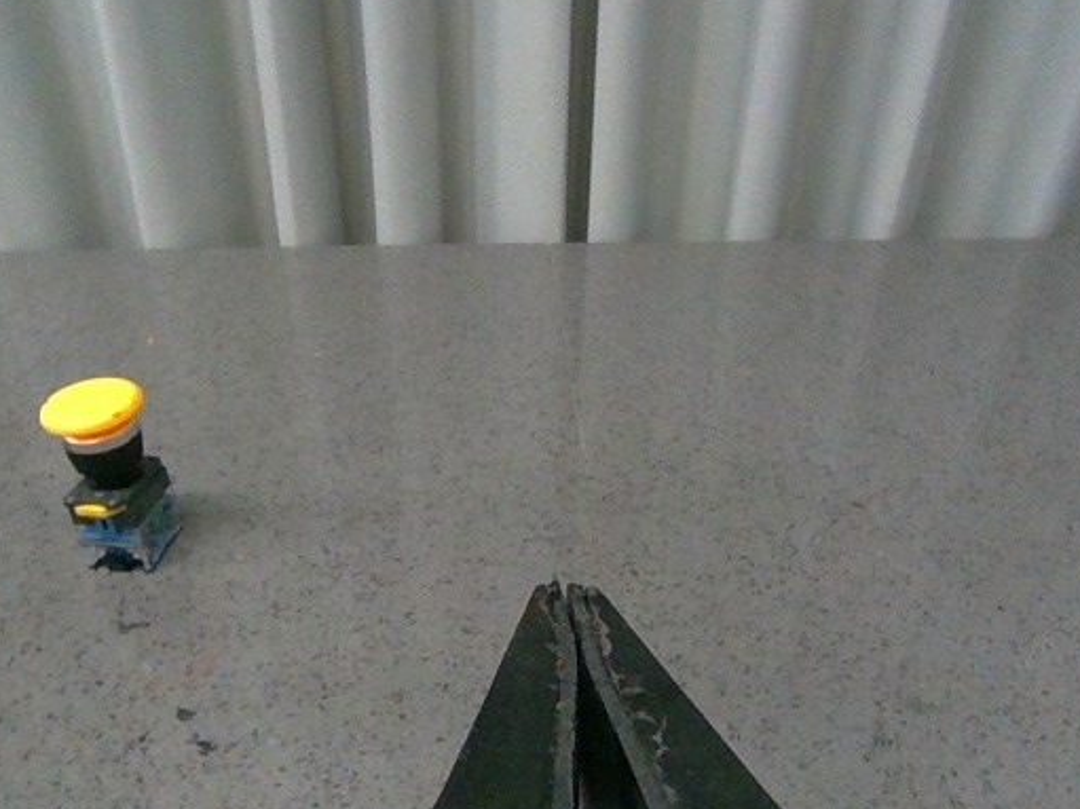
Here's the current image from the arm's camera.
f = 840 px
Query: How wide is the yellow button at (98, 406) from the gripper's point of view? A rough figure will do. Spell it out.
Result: Four centimetres
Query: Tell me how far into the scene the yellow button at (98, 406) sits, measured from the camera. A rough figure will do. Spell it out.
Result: Thirty-three centimetres
